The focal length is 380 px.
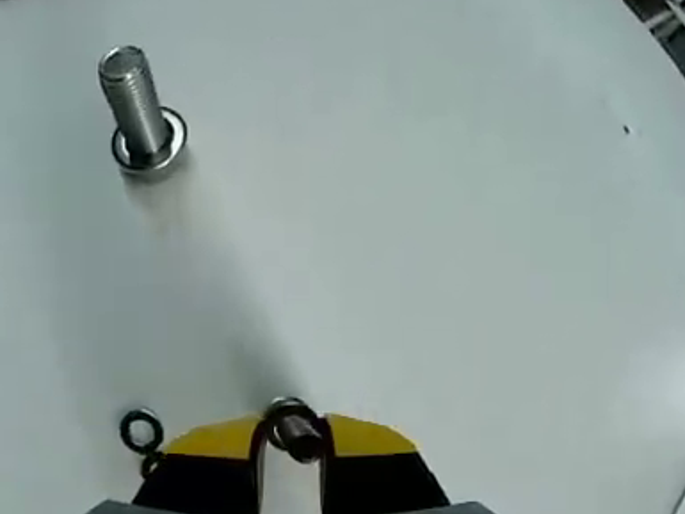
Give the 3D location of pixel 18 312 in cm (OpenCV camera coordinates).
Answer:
(-14.7, 2.7, 12.4)

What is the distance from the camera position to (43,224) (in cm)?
13.9

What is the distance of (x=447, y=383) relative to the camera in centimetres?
16.7

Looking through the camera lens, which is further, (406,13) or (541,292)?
(406,13)

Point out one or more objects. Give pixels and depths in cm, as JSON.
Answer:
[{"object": "desk", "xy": [449, 166], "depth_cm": 20.4}, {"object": "threaded stud", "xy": [132, 104], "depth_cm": 11.5}, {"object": "washer", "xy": [292, 429], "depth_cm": 12.2}]

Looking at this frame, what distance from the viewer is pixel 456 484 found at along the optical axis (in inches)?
6.04

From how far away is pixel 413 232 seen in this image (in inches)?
7.28

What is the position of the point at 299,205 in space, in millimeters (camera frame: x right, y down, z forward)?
(-20, -24, 174)

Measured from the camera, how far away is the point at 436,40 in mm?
241

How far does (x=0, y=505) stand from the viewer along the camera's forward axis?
9.2cm

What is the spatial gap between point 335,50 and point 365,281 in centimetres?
14.7

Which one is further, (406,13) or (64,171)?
(406,13)

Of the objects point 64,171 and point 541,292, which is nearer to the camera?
point 64,171

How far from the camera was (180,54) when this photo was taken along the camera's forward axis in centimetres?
18.6

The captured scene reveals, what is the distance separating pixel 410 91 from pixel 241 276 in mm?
152

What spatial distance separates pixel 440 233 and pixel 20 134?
0.24m

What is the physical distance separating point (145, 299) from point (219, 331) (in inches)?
1.41

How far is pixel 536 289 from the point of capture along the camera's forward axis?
0.642 feet
